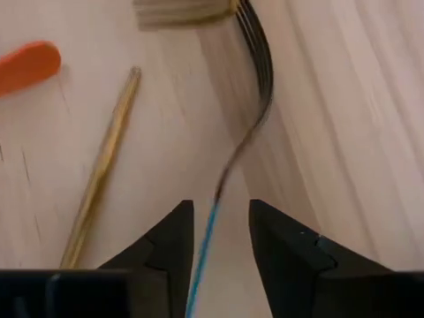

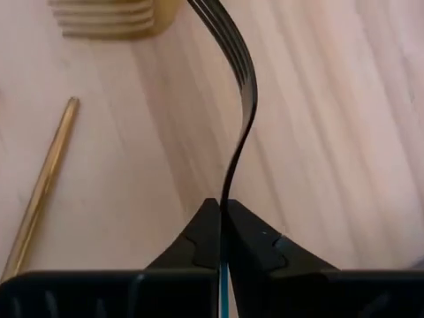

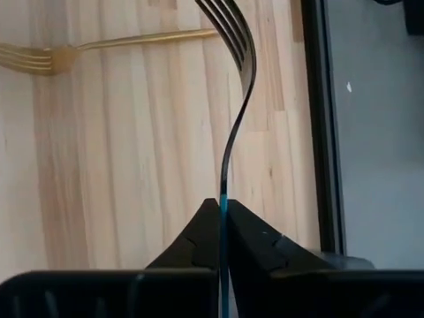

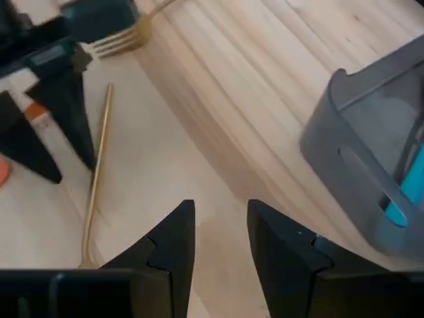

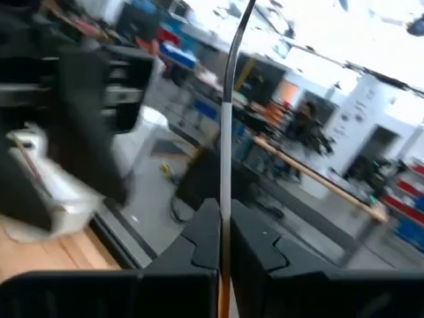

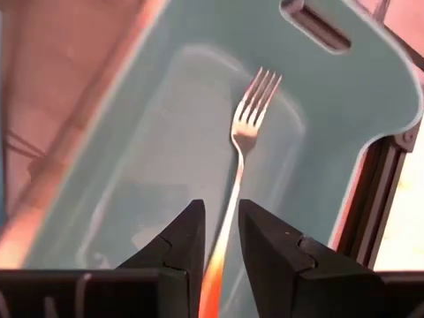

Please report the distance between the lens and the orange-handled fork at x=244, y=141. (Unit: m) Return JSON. {"result_m": 0.204}
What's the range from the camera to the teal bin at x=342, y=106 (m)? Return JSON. {"result_m": 0.198}
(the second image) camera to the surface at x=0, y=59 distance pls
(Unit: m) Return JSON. {"result_m": 0.127}
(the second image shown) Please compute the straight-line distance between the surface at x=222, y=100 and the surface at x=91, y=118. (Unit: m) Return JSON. {"result_m": 0.067}
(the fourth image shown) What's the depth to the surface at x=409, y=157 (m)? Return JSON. {"result_m": 0.248}
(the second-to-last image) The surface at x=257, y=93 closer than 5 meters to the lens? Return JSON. {"result": true}
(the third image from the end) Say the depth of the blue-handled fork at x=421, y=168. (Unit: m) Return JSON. {"result_m": 0.229}
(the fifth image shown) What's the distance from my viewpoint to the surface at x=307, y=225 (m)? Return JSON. {"result_m": 2.689}
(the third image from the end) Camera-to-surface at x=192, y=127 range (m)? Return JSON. {"result_m": 0.252}
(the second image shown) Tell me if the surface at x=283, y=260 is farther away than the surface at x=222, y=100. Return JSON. {"result": false}
